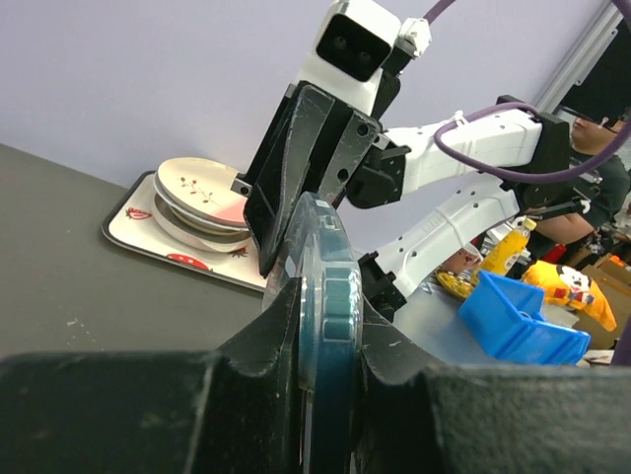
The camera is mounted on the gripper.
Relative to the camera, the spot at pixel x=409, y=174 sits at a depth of 15.8 inches.
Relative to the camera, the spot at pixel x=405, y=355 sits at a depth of 3.0 inches.
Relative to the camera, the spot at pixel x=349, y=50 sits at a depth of 9.7 inches.
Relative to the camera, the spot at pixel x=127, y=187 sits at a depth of 28.8 inches.
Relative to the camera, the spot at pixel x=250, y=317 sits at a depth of 22.3 inches.
